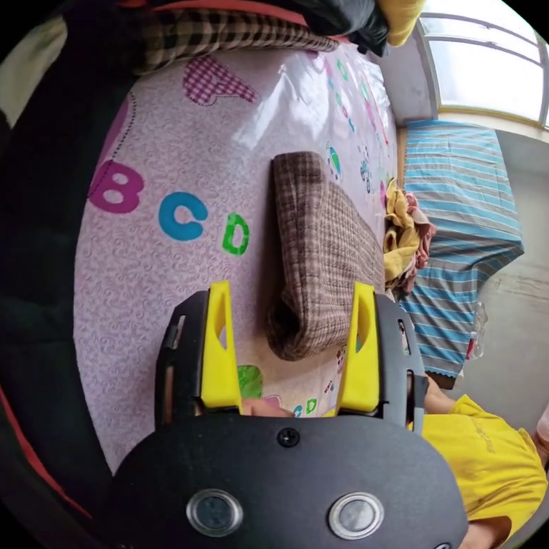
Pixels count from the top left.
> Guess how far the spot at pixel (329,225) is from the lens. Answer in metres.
0.250 m
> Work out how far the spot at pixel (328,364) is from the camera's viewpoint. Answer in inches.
18.0 in
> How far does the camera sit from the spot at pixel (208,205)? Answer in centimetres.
17.5 cm
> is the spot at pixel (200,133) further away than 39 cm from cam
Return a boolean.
False
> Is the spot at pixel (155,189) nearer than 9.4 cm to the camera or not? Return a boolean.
False
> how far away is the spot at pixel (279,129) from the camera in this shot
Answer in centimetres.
23.6 cm
